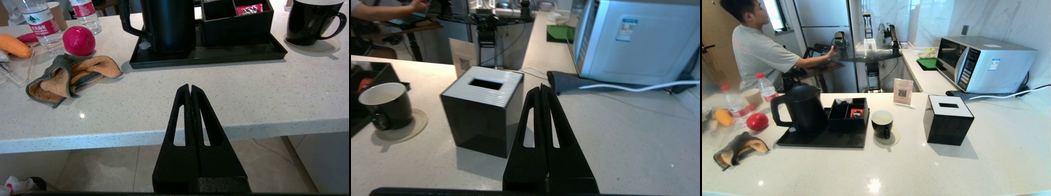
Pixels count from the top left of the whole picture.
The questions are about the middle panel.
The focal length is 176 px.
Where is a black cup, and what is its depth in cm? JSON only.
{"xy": [386, 106], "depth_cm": 38.5}
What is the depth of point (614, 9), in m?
0.508
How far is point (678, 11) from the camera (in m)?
0.495
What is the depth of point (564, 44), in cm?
97.9
